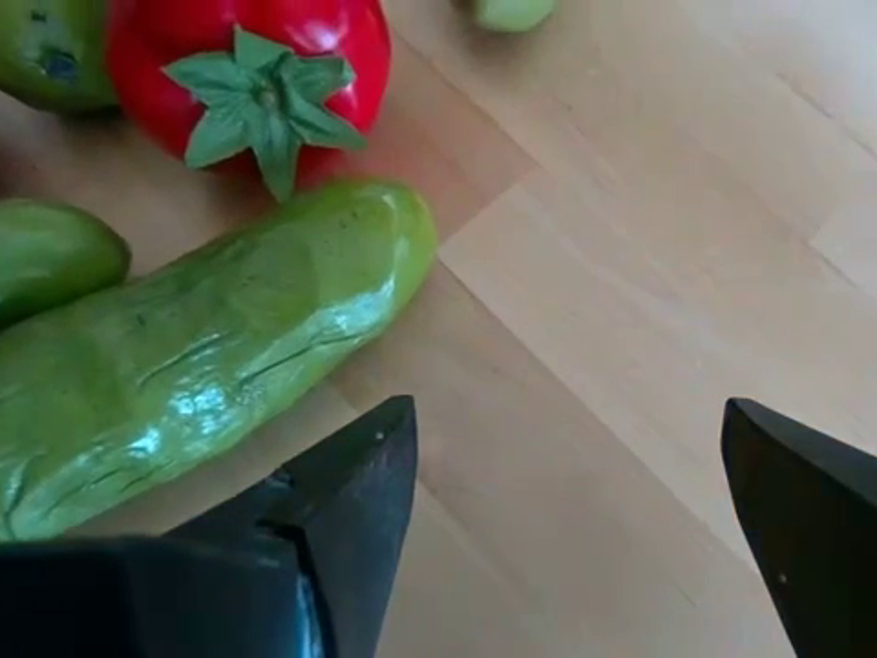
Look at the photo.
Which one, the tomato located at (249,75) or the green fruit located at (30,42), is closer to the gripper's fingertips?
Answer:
tomato
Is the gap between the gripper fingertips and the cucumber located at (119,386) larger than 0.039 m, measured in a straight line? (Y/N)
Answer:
Y
